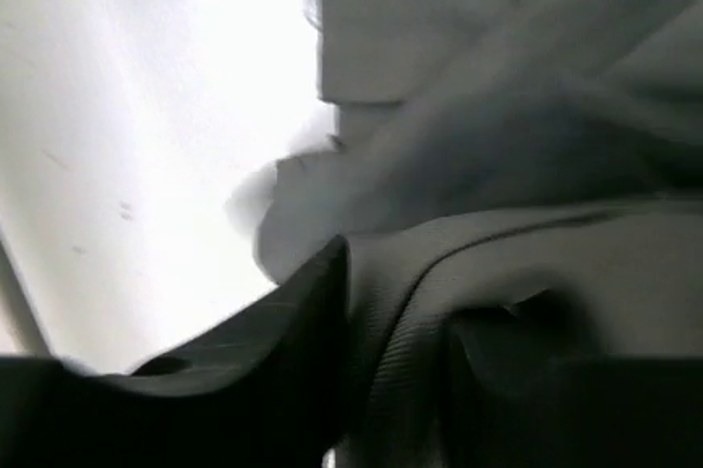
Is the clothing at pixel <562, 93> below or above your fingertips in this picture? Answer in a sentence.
The clothing at pixel <562, 93> appears above the fingertips in the picture.
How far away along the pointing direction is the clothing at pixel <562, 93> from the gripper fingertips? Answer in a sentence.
The forward offset of the clothing at pixel <562, 93> from the gripper's fingertips along the gripper's pointing direction is 0.085 meters.
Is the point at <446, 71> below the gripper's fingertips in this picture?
No.
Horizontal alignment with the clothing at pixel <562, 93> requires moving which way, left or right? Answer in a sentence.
To line up with the clothing at pixel <562, 93>, the gripper must shift right.
